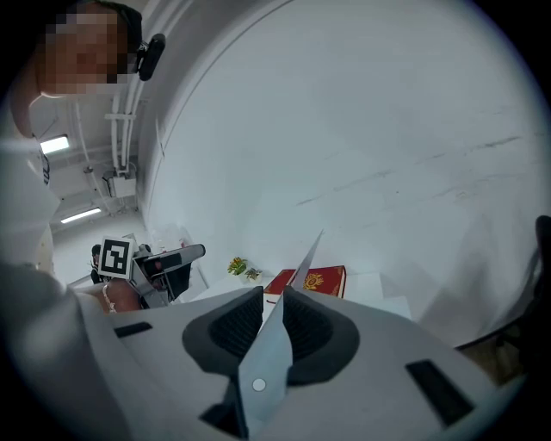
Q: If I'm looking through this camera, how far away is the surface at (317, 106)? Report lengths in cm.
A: 33.7 cm
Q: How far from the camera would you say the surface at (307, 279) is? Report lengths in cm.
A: 44.1 cm
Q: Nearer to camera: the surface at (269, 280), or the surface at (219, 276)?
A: The surface at (269, 280)
